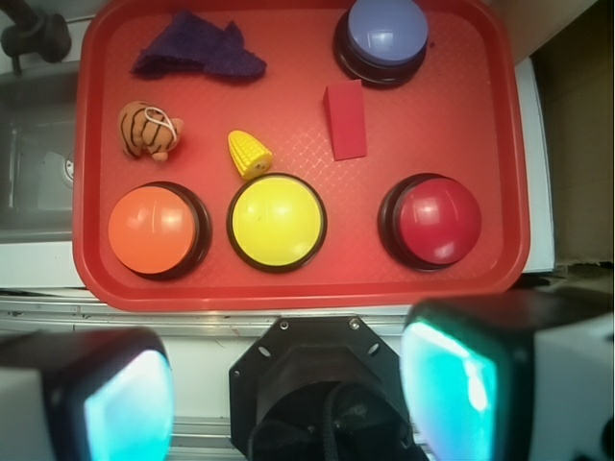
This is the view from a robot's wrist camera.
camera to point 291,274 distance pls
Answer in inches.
I'd say 11.0in.
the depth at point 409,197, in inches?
About 9.9in from the camera.
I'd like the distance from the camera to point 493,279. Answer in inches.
It's roughly 10.8in from the lens.
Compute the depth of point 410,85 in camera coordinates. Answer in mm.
Point 410,85 sits about 288mm away.
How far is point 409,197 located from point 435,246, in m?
I get 0.044m.
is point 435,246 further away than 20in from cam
no
